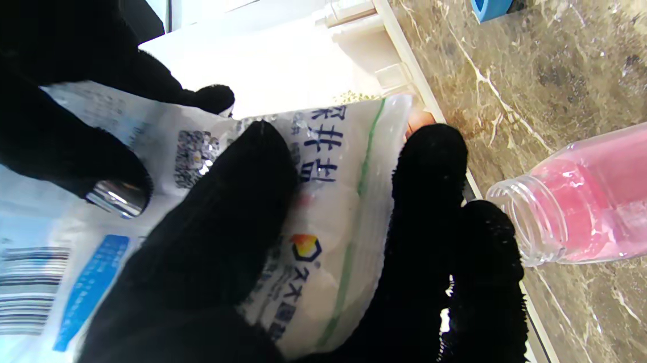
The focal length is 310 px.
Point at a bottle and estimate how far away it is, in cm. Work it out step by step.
Location: (580, 203)
Endpoints: (567, 146), (601, 261)
Size in the image = sqrt((601 - 567)**2 + (261 - 146)**2) = 120 px
True size ~ 5.7 cm
Distance = focal length * true size / size in the image = 310 * 5.7 / 120 = 14.7 cm
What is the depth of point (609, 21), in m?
0.209
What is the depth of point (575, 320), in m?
0.350
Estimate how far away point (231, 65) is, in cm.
87.0
